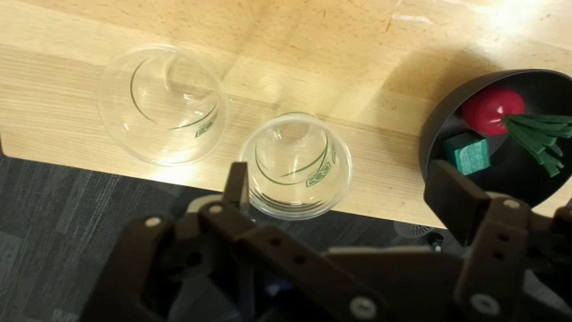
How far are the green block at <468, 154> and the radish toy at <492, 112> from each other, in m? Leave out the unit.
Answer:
0.054
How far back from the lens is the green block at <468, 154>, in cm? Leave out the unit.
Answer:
36.0
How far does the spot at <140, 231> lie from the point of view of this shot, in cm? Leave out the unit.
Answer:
10.1
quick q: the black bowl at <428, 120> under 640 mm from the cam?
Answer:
yes
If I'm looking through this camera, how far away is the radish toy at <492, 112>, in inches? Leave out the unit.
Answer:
12.7
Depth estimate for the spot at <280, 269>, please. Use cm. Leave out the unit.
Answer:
8.0
